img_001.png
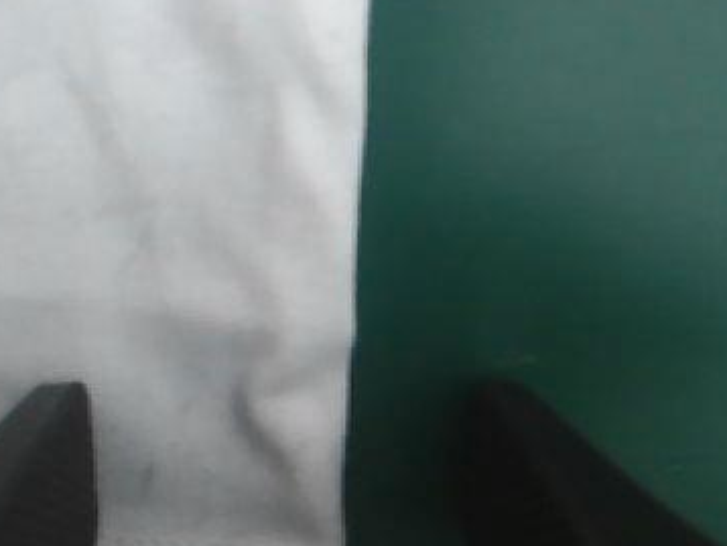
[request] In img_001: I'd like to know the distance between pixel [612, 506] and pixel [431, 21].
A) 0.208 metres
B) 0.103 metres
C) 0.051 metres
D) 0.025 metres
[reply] C
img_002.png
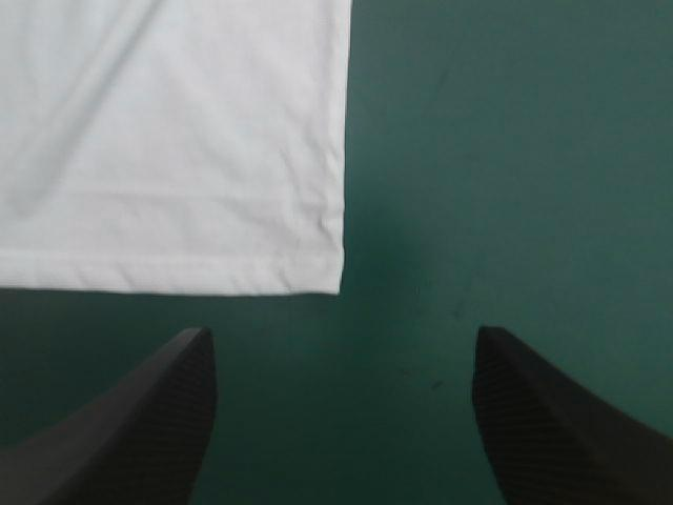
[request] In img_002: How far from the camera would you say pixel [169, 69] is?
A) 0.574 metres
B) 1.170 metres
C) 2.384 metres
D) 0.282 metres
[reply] D
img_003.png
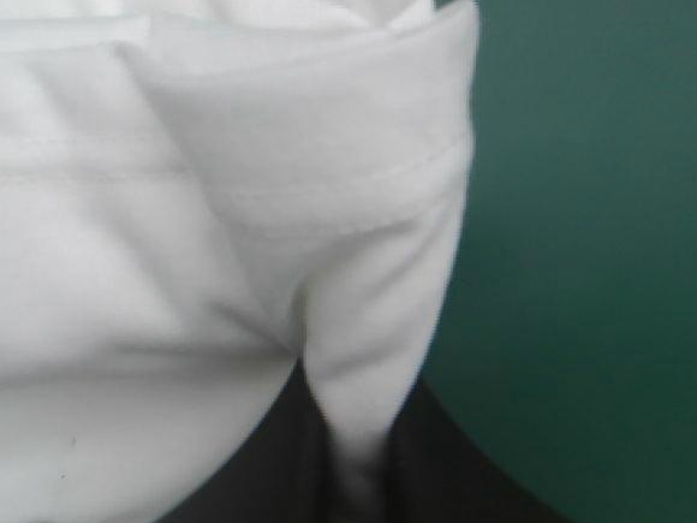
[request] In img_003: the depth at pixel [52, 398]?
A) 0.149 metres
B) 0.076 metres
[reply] A
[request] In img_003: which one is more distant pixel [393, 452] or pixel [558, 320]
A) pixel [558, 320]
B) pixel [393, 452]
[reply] A
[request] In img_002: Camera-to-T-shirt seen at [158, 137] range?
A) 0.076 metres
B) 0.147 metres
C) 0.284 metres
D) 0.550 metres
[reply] C
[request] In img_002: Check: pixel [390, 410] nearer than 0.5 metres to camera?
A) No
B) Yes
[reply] B
